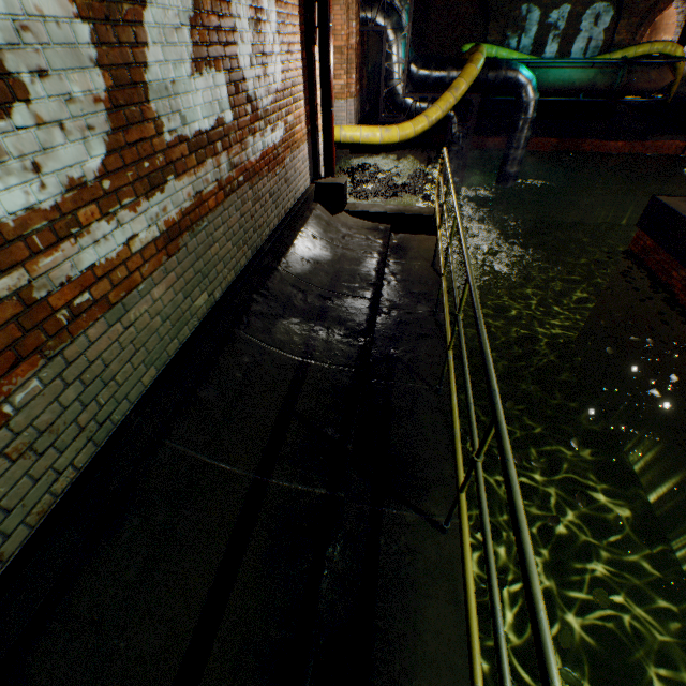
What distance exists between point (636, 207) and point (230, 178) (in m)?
20.5

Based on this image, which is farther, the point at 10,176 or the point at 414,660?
the point at 414,660

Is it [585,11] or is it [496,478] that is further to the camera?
[585,11]

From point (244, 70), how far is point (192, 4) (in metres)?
0.88

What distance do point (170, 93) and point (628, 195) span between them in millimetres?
20678

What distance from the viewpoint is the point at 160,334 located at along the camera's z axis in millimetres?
2523

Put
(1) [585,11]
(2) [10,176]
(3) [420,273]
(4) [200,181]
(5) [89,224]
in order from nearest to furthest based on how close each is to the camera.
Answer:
(2) [10,176]
(5) [89,224]
(4) [200,181]
(3) [420,273]
(1) [585,11]

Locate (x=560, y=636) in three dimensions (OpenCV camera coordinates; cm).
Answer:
(182, 246, 288)

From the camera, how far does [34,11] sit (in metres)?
1.48

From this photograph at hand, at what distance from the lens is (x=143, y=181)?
2.20 metres

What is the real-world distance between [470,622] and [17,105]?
3.01 metres

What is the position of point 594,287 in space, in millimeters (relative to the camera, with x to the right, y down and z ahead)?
(10431, -2291, 14234)

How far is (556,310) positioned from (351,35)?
37.2ft

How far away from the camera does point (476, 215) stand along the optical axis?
57.9 ft

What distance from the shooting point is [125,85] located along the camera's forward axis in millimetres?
1988

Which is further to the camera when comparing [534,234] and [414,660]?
[534,234]

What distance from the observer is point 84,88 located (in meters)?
1.74

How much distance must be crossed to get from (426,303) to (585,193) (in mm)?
16953

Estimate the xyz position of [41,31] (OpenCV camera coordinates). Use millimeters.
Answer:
(-1335, -1378, 1518)

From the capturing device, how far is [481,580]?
6387 millimetres

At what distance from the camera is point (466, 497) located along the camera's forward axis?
7508 mm

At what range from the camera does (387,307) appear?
439 centimetres

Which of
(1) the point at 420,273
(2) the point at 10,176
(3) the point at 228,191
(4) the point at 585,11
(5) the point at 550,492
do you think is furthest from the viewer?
(4) the point at 585,11
